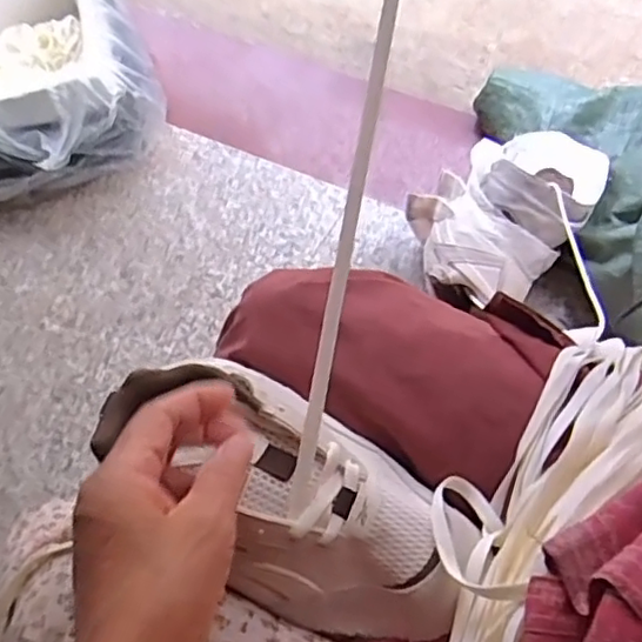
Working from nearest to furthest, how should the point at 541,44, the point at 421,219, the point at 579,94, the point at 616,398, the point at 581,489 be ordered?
the point at 581,489
the point at 616,398
the point at 421,219
the point at 579,94
the point at 541,44

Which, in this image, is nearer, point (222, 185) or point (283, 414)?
point (283, 414)

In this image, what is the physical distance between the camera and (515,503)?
38.3 cm

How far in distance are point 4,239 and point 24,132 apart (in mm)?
168

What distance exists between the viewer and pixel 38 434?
0.933 metres

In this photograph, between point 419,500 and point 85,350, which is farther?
point 85,350

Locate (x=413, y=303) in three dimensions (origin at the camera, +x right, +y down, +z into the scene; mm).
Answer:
(64, -12, 477)

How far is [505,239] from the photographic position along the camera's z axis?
0.840 meters

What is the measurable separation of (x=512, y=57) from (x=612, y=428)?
1040 millimetres

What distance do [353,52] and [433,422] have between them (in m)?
1.023

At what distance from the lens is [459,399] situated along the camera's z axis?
420mm

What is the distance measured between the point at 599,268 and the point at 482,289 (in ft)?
0.505

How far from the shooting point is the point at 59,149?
102.5 centimetres

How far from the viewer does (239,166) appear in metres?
1.117

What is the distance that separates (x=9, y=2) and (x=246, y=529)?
45.39 inches

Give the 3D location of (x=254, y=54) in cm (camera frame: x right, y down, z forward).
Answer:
(-10.9, -45.4, 122.3)

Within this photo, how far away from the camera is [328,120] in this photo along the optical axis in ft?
3.751

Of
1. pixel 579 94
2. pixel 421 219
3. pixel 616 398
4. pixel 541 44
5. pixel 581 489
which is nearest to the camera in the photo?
pixel 581 489

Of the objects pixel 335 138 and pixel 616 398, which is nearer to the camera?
pixel 616 398

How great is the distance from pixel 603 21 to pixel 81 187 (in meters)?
0.975

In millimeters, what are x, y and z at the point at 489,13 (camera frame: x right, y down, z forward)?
(334, -606, 1357)

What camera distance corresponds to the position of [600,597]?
0.935 ft

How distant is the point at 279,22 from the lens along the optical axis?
1344mm
